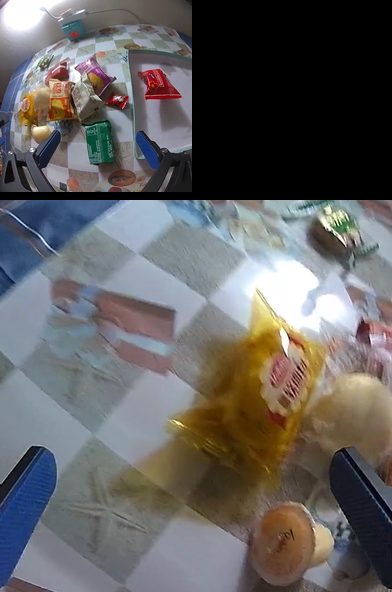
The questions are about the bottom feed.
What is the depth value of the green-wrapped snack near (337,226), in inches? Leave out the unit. 10.6
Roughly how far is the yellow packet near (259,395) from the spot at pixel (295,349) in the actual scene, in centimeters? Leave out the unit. 3.7
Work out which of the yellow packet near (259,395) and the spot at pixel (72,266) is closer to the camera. yellow packet near (259,395)
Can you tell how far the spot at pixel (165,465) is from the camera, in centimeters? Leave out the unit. 19.8
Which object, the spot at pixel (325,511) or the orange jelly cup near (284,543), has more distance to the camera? spot at pixel (325,511)
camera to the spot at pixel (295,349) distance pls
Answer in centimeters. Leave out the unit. 18.8
